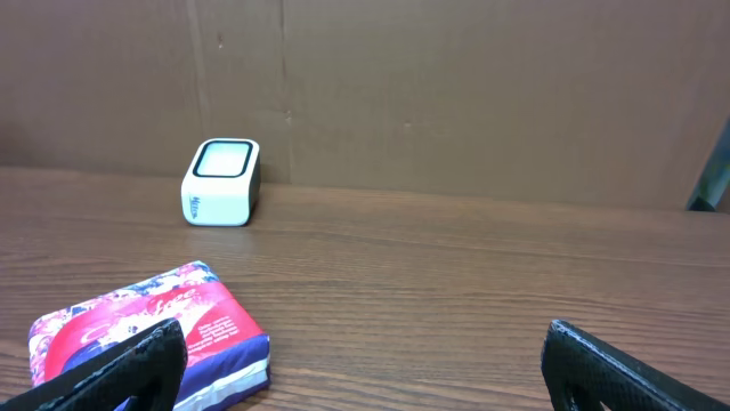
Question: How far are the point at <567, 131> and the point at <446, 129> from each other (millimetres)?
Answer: Estimated: 189 mm.

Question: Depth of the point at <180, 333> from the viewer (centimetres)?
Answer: 9.5 cm.

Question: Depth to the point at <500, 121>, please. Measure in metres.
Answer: I'd say 0.582 m.

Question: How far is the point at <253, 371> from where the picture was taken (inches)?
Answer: Looks like 10.4 in.

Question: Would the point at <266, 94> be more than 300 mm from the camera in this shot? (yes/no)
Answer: Yes

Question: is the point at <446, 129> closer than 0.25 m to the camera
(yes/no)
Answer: No

